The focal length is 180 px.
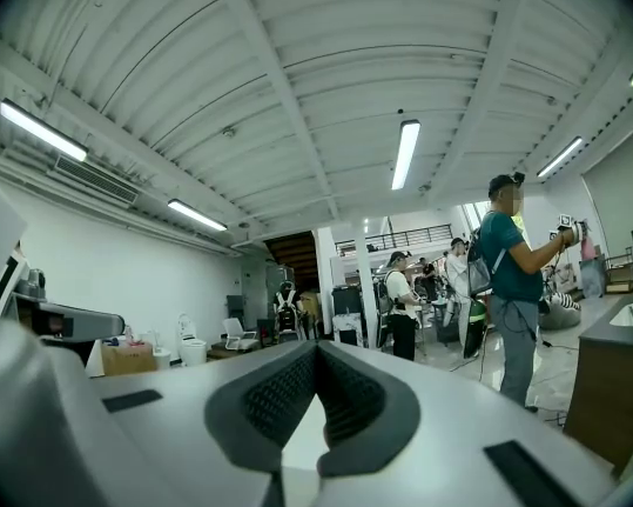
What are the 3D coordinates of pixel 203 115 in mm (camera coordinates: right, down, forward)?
(-1006, -1223, 1191)

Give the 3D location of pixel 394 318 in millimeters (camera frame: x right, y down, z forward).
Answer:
(896, 749, 1877)

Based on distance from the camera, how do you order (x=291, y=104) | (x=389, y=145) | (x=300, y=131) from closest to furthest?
(x=291, y=104) < (x=300, y=131) < (x=389, y=145)

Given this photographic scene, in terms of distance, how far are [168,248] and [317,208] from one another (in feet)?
9.764

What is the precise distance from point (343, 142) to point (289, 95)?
86.3 centimetres

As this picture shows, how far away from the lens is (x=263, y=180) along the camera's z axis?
226.6 centimetres

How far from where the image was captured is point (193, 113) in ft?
3.718

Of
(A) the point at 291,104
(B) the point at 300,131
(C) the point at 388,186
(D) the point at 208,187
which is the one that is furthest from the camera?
(C) the point at 388,186

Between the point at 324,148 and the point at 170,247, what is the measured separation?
325.8cm

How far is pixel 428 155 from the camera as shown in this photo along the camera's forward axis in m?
1.954

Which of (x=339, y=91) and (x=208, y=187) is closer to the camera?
(x=339, y=91)

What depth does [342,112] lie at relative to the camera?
54.49 inches

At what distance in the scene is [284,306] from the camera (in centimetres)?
237.7

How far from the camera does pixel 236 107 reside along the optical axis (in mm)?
1206

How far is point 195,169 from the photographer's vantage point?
5.950 feet

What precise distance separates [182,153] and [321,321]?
136.61 inches

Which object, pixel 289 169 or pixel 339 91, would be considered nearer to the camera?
pixel 339 91

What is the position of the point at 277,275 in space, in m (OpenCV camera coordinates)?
(-0.832, 0.477, 3.728)

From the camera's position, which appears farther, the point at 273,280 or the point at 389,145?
the point at 273,280

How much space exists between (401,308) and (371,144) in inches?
75.10

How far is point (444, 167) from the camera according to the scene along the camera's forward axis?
202.5cm

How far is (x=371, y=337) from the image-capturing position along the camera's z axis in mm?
2814

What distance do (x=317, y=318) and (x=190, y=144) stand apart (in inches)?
129.68
